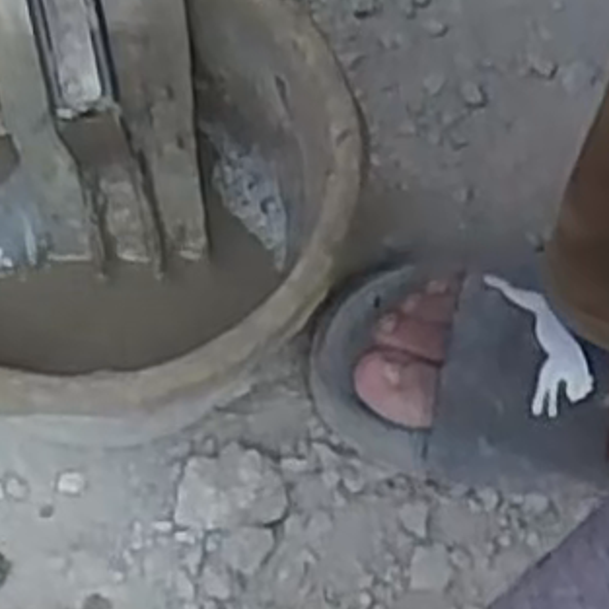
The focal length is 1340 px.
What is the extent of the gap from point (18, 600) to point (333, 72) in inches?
10.81

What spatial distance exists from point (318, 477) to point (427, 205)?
18.1cm

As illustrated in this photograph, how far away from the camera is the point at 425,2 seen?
0.83m

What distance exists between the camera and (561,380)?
61.5 cm

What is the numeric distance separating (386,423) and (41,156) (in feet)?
0.67

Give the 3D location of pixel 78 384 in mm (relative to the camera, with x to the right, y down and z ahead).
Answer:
(-82, 29, 498)

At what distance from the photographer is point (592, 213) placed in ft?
1.65

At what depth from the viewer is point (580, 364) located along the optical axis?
612 millimetres

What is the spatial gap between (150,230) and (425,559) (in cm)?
20.0

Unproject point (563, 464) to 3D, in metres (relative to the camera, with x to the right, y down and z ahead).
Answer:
(0.121, 0.074, 0.636)

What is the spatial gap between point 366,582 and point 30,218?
230 mm

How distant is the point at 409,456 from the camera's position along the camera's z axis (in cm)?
64.3

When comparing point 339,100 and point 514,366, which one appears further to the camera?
point 514,366

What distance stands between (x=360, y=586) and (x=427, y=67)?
1.068ft

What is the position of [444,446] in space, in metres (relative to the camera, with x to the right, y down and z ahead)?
(0.066, 0.066, 0.639)

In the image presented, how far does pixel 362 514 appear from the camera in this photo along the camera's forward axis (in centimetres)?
63.6

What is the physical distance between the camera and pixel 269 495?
2.079ft

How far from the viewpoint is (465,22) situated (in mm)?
825

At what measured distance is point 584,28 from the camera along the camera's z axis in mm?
828
